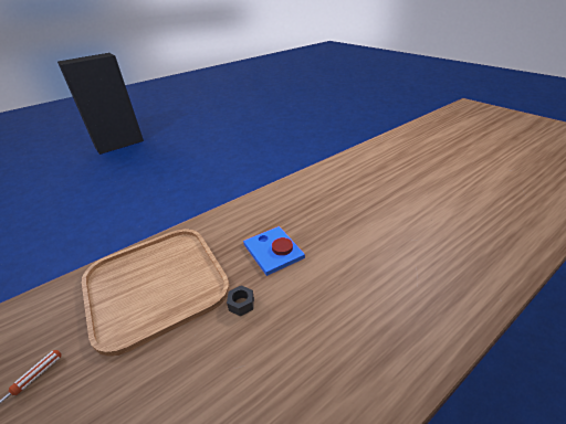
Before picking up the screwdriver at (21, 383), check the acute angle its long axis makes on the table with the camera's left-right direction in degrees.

59°

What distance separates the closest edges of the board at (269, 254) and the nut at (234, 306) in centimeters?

4.9 centimeters

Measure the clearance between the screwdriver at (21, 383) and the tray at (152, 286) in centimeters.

3.7 centimeters

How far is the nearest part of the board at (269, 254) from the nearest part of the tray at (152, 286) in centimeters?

6.1 centimeters

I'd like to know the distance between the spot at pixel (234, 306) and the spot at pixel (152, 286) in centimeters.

16.3 centimeters

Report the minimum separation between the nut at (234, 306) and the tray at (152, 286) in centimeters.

0.7 centimeters

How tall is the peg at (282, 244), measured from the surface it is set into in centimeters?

1.0 centimeters

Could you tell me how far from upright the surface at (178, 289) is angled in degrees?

90°

